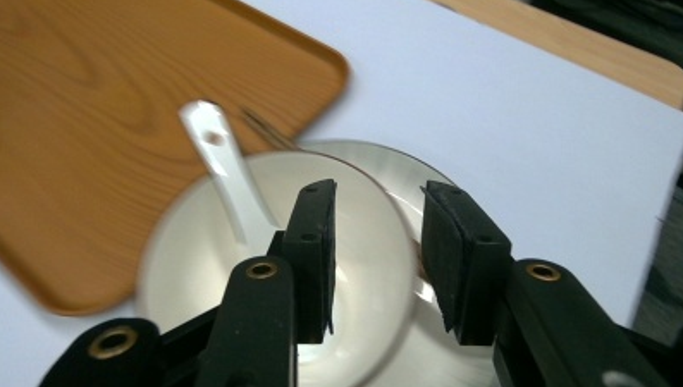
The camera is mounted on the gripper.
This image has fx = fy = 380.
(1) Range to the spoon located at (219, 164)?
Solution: 17.4 centimeters
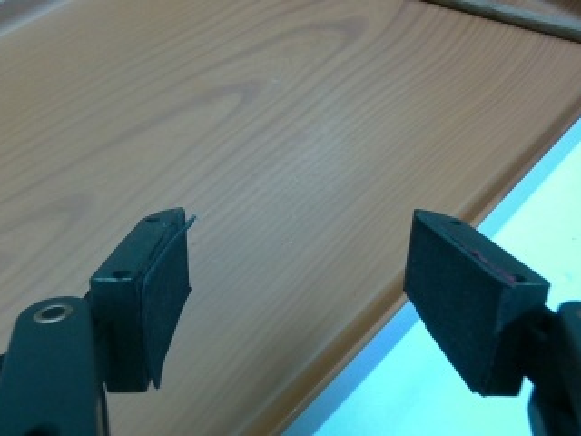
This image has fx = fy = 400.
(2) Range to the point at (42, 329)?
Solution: 6.1 centimeters
